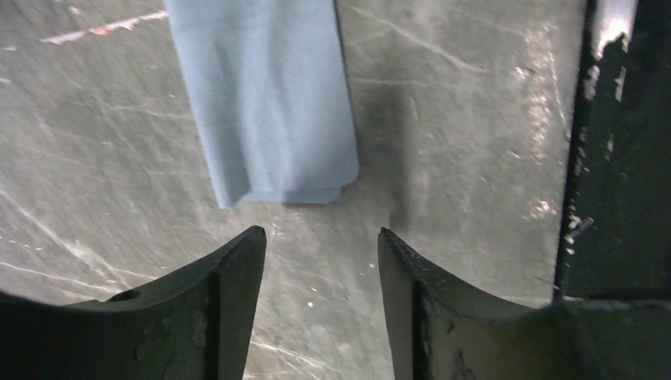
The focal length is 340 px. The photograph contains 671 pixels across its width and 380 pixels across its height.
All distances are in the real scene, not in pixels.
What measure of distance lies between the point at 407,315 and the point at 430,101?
0.267 feet

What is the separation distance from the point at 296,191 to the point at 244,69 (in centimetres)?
5.7

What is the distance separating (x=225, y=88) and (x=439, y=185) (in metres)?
0.10

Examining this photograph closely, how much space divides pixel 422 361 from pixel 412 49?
10.3 centimetres

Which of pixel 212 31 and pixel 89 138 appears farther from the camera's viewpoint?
pixel 89 138

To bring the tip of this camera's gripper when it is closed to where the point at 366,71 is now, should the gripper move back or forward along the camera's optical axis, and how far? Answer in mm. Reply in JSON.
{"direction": "back", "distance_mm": 18}

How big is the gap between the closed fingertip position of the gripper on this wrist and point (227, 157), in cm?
5.6

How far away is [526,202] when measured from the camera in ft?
0.46

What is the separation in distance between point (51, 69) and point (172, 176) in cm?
7.3

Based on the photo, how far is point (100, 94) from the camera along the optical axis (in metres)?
0.16

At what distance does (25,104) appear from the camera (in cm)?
17.1

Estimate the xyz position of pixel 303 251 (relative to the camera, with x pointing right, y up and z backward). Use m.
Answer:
(-0.016, -0.030, -0.173)

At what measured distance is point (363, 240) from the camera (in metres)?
0.16

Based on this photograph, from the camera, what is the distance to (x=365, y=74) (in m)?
0.13

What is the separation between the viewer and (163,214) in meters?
0.18

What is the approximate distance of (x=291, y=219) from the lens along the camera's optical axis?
0.17 m

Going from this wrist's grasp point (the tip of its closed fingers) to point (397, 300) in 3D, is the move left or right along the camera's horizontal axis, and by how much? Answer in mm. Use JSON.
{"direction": "right", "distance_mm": 25}

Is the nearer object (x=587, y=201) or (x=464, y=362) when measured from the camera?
(x=464, y=362)

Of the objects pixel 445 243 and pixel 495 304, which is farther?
pixel 445 243

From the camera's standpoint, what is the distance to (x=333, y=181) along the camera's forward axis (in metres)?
0.15

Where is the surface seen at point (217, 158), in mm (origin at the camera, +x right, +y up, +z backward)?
(-55, 16, -161)

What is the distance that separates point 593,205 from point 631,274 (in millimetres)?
36

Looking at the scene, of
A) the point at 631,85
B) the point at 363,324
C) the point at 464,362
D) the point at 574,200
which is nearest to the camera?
the point at 464,362

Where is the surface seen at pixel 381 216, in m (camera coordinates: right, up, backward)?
(0.021, -0.011, -0.156)

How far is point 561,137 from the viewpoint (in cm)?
12.6

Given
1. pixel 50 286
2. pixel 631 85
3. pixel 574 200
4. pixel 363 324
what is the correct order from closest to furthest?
pixel 631 85 < pixel 574 200 < pixel 363 324 < pixel 50 286

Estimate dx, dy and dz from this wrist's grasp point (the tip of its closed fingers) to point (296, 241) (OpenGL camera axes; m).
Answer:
(-0.013, -0.007, -0.022)
